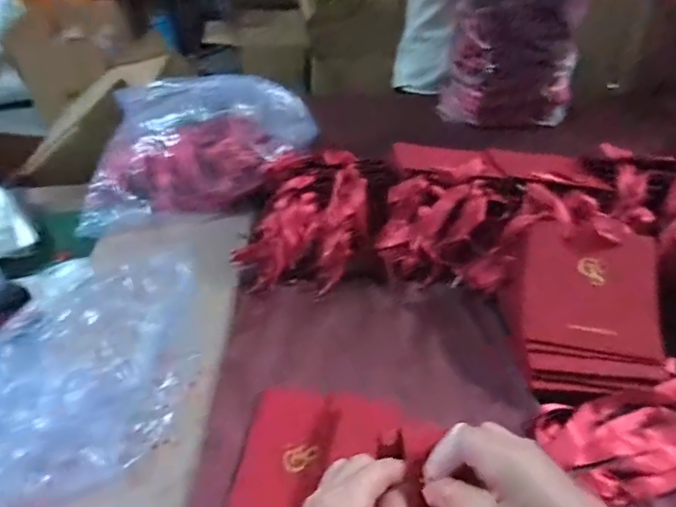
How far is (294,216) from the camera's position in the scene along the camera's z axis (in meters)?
0.624

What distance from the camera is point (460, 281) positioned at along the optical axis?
63.4 centimetres

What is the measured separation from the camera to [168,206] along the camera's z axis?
753 mm

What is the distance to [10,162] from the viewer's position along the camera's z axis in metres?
1.928

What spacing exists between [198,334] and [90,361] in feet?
0.357

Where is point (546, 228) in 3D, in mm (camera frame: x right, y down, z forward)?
(233, -28, 544)

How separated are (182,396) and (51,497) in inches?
5.15

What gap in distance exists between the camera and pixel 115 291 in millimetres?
632

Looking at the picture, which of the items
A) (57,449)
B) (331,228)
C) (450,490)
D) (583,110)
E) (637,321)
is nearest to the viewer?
(450,490)

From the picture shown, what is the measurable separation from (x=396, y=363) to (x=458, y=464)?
0.224 metres

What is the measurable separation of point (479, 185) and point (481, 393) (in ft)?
0.855

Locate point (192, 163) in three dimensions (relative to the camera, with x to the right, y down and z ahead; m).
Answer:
(-0.215, -0.134, 0.754)

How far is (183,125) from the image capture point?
29.32 inches

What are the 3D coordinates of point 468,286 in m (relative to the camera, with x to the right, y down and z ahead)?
(0.168, 0.042, 0.630)

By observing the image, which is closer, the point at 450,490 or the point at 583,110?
the point at 450,490

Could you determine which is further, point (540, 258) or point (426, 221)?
point (426, 221)

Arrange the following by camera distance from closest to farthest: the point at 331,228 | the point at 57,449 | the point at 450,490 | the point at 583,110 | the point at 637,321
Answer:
1. the point at 450,490
2. the point at 57,449
3. the point at 637,321
4. the point at 331,228
5. the point at 583,110

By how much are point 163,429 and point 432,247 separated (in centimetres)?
37.4

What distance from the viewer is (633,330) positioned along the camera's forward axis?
519mm

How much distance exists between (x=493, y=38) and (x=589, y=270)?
560 millimetres

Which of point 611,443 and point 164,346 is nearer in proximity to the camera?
point 611,443

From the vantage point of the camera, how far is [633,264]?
530mm

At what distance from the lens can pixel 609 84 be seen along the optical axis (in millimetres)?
1497
